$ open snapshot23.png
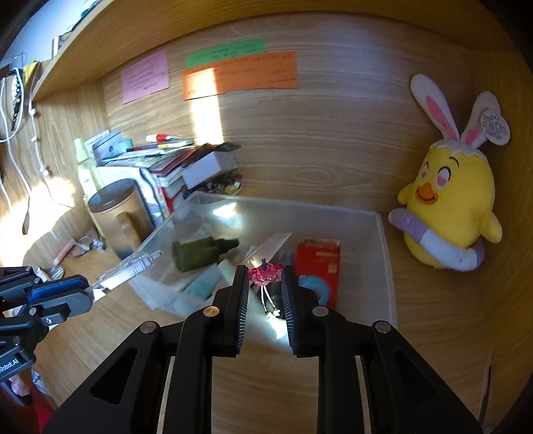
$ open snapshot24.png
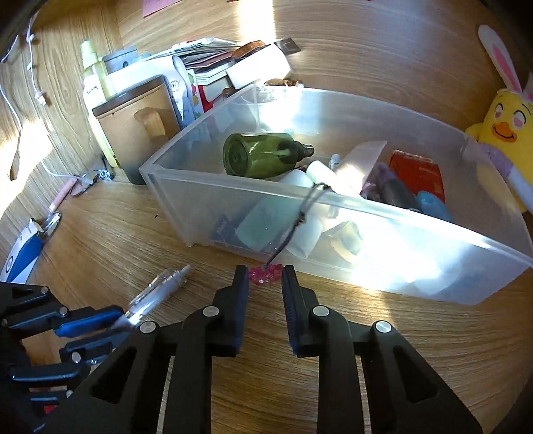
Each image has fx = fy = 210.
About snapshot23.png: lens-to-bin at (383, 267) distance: 16.6 cm
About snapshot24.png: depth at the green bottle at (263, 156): 14.9 cm
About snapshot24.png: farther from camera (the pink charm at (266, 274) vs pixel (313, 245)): The pink charm at (266, 274)
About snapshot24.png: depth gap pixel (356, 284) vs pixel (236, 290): 3.0 cm
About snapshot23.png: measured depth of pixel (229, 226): 31.0 cm
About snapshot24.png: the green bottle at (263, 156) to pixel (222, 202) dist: 6.9 cm
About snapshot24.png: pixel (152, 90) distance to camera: 14.9 cm
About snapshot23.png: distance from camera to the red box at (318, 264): 23.2 cm
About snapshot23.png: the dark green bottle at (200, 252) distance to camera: 24.1 cm
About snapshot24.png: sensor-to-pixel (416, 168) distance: 15.1 cm
